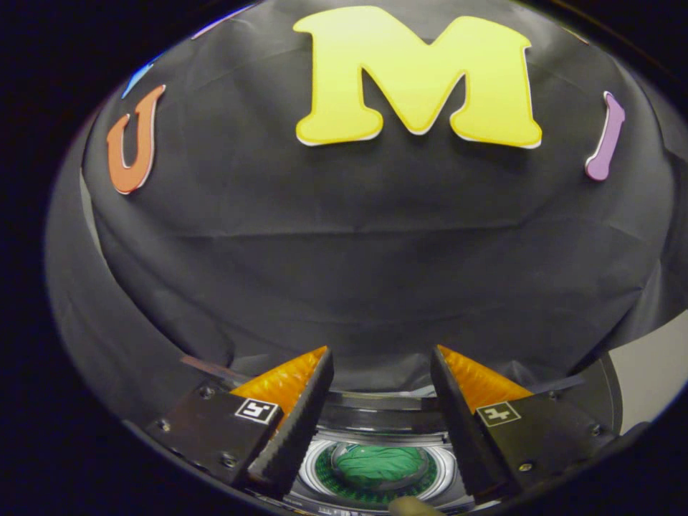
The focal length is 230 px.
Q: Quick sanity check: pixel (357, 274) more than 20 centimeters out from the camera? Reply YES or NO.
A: YES
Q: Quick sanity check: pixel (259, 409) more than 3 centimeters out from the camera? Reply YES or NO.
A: YES
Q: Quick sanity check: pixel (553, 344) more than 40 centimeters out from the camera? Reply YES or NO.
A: YES
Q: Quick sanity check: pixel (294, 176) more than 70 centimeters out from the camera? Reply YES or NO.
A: NO
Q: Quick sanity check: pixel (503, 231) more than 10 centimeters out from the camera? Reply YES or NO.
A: YES
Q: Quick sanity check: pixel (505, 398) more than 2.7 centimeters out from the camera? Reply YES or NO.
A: YES
